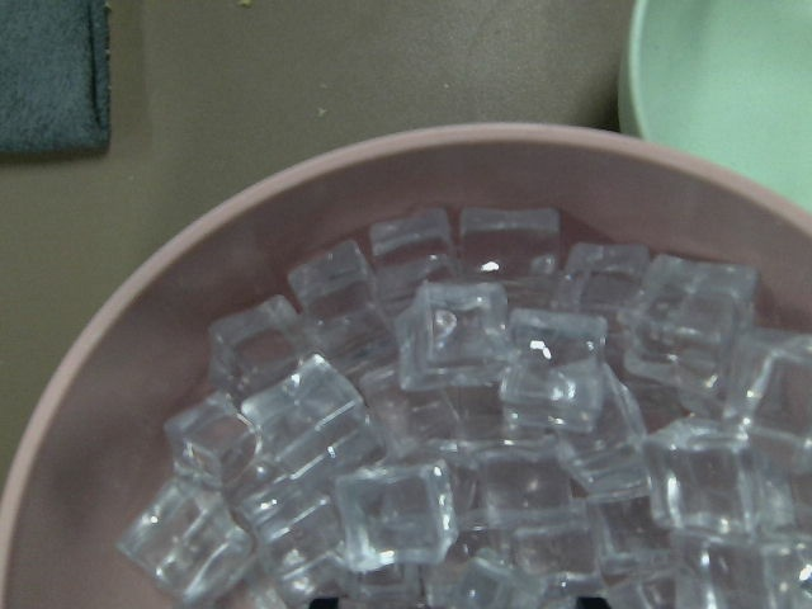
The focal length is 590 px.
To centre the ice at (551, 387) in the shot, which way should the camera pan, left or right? right
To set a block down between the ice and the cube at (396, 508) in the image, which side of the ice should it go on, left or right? left
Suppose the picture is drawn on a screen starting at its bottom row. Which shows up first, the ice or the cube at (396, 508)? the cube
